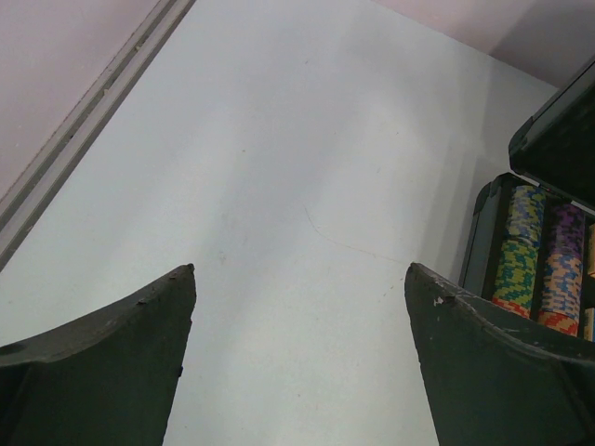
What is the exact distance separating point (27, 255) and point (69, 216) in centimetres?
4.9

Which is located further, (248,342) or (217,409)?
(248,342)

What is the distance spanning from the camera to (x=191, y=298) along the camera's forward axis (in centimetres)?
14.4

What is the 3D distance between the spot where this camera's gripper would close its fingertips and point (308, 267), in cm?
26.5

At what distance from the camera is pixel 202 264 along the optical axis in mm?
391

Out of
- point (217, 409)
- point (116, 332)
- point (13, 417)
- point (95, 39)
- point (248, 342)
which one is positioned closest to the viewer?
point (13, 417)

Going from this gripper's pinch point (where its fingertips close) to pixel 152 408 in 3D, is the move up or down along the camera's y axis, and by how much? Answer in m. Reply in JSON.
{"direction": "down", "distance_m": 0.030}

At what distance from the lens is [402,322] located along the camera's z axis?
41.2 cm

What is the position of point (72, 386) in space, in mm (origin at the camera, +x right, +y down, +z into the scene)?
(-40, 29, 70)

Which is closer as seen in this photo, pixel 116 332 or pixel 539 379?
pixel 539 379

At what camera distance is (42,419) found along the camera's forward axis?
6.3 cm

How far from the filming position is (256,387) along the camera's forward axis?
0.358m

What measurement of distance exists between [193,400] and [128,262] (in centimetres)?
13.9

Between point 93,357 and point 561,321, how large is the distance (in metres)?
0.424

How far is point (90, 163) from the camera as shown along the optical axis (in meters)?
0.405

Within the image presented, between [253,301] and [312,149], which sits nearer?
[253,301]

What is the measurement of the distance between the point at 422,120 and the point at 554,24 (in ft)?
0.833

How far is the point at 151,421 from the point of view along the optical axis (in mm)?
106

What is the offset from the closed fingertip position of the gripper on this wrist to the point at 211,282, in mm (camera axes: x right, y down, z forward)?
(-83, 38, 237)

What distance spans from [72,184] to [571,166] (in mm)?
521

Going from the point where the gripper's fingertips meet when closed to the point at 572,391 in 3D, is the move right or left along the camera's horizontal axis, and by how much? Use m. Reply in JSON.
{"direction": "right", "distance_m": 0.039}

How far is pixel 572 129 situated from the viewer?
0.398 m

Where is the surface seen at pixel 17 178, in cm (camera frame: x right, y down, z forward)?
(-28.1, -4.4, 40.1)

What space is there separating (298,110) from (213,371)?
0.308 m

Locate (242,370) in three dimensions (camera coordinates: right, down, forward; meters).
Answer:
(-0.050, 0.133, 0.362)

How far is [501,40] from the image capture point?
603mm

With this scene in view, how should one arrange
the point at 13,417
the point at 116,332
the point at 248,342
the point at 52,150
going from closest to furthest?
the point at 13,417, the point at 116,332, the point at 248,342, the point at 52,150
